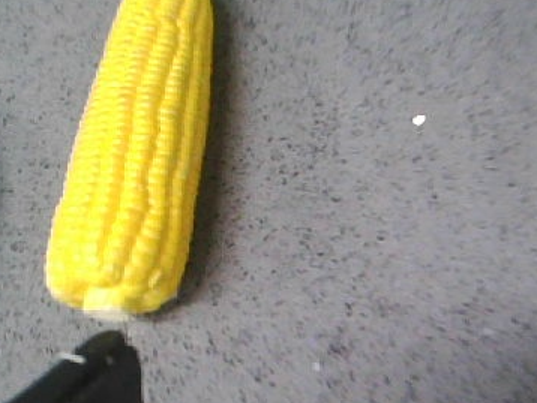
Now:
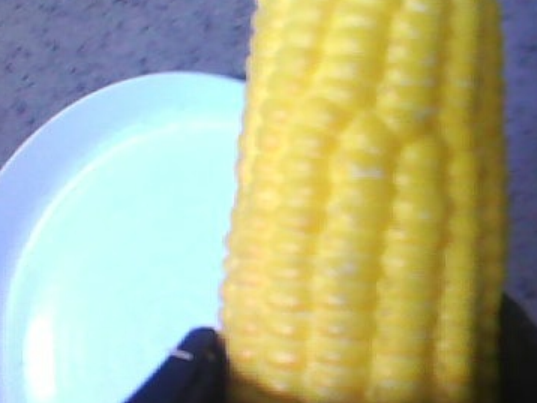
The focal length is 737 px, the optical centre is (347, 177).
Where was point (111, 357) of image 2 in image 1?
out of view
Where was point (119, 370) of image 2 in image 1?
out of view
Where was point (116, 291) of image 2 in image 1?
out of view
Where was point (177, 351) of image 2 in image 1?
on the gripper
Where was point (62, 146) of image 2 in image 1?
out of view
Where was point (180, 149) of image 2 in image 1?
out of view
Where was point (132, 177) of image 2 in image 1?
out of view
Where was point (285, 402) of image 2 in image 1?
on the gripper
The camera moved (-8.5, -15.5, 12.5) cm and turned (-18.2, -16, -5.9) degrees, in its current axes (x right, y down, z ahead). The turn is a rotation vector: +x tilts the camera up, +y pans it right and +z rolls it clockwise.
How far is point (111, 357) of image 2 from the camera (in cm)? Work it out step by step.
Same point in image 1: out of view, so can't triangulate
Depth by eye: about 26.1 cm
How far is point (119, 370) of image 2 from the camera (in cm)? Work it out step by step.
Same point in image 1: out of view, so can't triangulate
Depth by eye: about 25.9 cm
